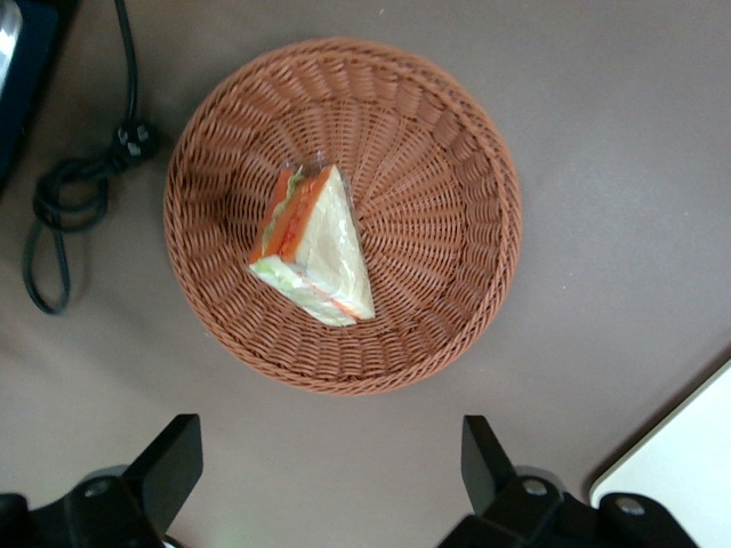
How much is the width of the basket, in millimetres?
287
Depth reading at the wedge, in millimetres?
301
depth of the basket
Measure in millimetres.
382
